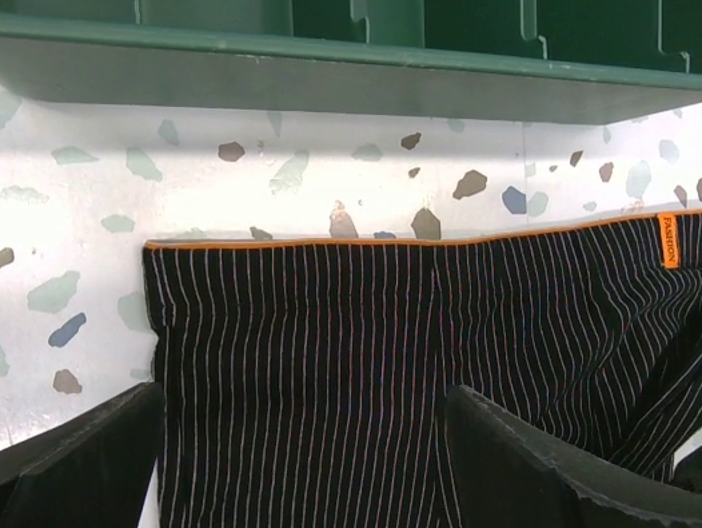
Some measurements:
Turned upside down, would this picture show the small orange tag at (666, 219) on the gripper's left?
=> Yes.
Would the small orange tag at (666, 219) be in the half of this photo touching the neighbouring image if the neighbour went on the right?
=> Yes.
